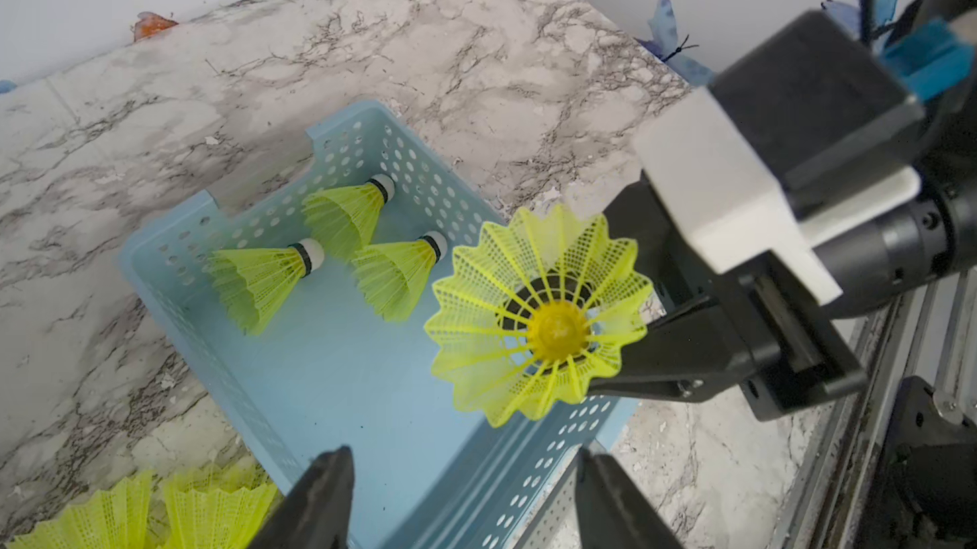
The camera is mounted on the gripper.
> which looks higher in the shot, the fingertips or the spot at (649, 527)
In the shot, the fingertips appear higher than the spot at (649, 527).
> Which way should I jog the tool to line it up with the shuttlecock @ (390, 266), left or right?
Left, as far as I can tell.
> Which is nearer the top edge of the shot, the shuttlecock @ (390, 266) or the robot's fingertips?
The shuttlecock @ (390, 266) is nearer the top of the shot than the robot's fingertips.
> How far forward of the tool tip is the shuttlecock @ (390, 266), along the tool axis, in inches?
9.8 in ahead.
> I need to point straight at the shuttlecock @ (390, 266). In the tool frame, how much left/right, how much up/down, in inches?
Go 2.3 in left and 4.5 in down.
